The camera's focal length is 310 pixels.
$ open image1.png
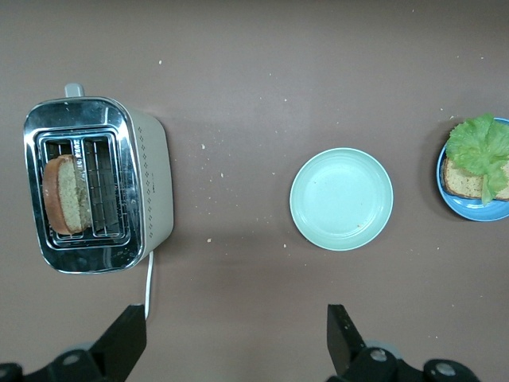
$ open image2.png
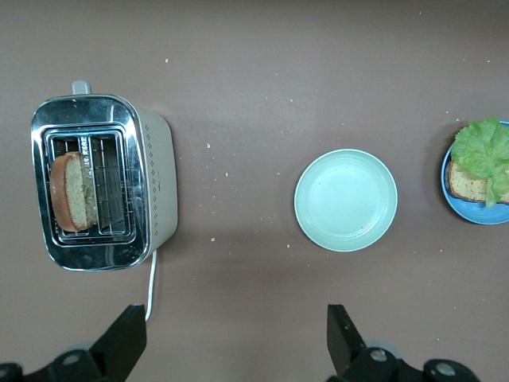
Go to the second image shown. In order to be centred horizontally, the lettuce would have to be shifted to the left.
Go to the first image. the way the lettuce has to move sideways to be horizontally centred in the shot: left.
